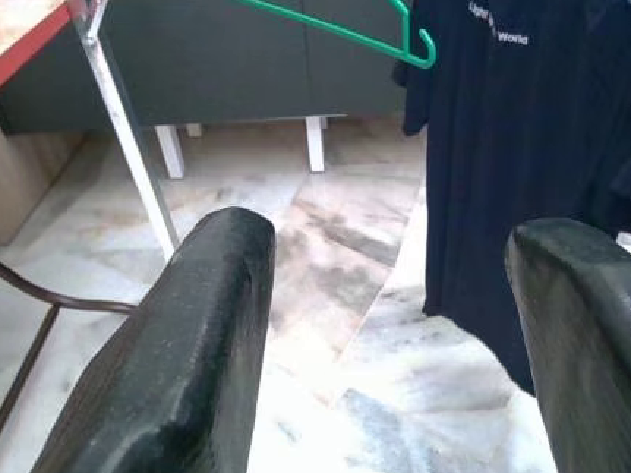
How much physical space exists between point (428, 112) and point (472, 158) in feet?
0.33

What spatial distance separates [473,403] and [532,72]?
0.61 m

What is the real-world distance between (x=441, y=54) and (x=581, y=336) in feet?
2.31

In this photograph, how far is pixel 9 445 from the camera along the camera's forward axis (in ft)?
3.41

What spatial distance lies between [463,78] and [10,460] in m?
0.93

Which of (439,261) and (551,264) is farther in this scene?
(439,261)

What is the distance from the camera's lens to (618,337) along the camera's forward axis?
65 millimetres

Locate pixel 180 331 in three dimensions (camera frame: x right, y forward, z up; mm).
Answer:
(-14, 65, -10)

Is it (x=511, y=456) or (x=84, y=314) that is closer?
(x=511, y=456)

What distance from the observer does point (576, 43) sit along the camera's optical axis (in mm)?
555

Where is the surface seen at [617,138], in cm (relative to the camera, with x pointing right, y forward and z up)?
(29.0, 54.5, 9.4)

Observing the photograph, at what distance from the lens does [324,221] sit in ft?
4.74

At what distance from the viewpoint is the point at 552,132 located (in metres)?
0.62

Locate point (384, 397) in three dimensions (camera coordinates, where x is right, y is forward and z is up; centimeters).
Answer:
(12.0, 104.3, -28.0)

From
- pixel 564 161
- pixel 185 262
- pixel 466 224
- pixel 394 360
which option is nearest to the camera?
pixel 185 262

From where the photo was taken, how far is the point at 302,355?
1.14 metres

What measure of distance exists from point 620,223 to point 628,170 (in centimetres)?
7.2

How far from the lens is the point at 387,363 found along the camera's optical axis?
109.8cm

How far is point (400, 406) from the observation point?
102.7 centimetres

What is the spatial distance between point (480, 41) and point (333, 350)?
664 mm

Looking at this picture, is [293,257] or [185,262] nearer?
[185,262]

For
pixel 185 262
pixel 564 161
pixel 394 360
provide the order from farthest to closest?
1. pixel 394 360
2. pixel 564 161
3. pixel 185 262

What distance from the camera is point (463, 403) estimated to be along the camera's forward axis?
1013 millimetres
